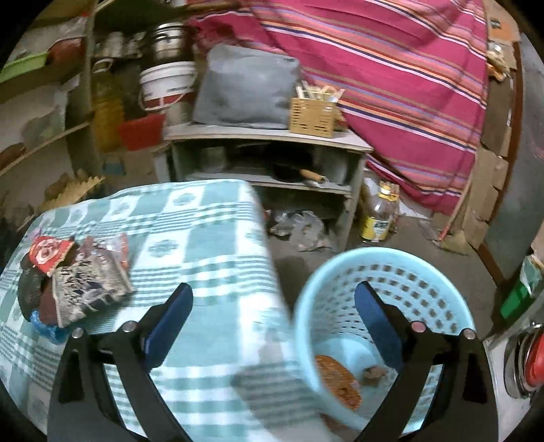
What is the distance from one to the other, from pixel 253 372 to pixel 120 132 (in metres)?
0.966

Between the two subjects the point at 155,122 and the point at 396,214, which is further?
the point at 396,214

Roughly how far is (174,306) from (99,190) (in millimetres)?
943

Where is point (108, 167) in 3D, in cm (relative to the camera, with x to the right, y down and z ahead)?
(-72.0, -24.5, 68.1)

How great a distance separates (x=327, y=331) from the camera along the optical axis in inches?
14.16

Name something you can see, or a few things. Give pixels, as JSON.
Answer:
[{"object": "blue basket", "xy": [384, 296]}]

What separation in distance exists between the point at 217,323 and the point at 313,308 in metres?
0.107

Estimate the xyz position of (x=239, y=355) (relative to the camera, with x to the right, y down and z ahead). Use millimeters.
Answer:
(-32, 128, 172)

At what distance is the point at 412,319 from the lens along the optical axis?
271 mm

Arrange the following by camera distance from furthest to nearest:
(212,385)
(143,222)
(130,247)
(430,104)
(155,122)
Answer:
(430,104)
(155,122)
(143,222)
(130,247)
(212,385)

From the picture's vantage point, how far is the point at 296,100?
0.632 m

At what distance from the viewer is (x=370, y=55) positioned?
2.287ft

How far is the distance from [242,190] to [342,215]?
0.585 metres

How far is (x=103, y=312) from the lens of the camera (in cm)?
18.8

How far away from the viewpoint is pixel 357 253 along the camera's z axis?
270 mm

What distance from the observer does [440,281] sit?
23.0 centimetres

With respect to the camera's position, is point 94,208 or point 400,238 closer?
point 94,208

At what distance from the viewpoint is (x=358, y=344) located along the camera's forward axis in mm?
369
